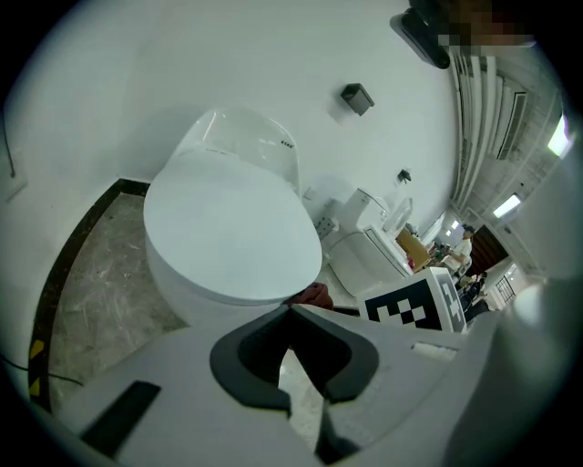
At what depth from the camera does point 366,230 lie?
866 mm

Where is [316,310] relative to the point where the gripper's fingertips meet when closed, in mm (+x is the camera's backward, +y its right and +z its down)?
(14, 12, 4)

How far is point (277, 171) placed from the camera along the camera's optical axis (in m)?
0.489

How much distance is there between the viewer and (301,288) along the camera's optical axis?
0.183 metres

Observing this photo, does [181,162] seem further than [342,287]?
No

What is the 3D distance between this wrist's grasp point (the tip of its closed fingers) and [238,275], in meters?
0.074

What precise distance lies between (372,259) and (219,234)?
918 mm

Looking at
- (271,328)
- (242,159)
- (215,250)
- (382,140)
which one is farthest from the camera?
(382,140)

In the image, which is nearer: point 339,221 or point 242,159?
point 242,159

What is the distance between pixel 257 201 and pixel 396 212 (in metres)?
1.776

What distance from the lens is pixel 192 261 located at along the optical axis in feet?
0.411

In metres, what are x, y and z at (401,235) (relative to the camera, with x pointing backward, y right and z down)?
(-1.745, 1.681, 0.011)

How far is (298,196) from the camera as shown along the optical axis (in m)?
0.487

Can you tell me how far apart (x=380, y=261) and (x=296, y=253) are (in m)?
0.787

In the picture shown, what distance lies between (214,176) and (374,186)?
56.36 inches

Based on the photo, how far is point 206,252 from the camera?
0.141 metres

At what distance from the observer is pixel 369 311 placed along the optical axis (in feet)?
0.302

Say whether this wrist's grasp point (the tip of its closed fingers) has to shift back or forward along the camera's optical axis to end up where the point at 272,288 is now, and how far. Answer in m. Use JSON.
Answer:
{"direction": "forward", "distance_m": 0.048}

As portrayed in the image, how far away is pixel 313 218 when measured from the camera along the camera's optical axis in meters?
1.247

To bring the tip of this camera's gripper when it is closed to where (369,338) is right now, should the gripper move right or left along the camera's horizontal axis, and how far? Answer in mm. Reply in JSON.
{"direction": "right", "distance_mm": 33}

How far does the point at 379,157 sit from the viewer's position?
97.3cm

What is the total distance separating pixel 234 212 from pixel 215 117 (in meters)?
0.364

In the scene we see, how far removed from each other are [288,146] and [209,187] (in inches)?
14.82

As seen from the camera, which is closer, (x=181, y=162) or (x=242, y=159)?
(x=181, y=162)

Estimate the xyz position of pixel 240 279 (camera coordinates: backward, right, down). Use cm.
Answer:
(-14.3, -5.4, 4.9)

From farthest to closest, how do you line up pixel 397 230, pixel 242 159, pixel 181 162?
pixel 397 230, pixel 242 159, pixel 181 162

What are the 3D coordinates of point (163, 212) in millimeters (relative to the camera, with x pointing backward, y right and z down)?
(-139, -161, -28)
